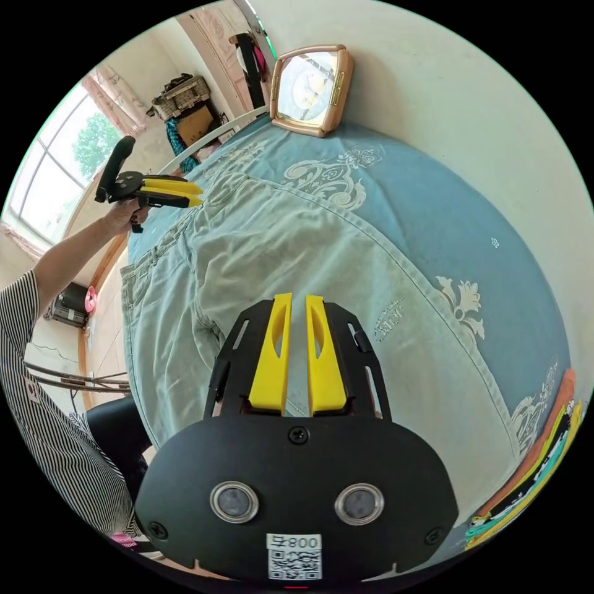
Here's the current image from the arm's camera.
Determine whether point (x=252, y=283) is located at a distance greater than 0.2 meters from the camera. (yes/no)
Yes.
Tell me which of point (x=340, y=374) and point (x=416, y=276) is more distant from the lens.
Point (x=416, y=276) is further.
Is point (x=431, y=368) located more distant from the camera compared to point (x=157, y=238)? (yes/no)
No.
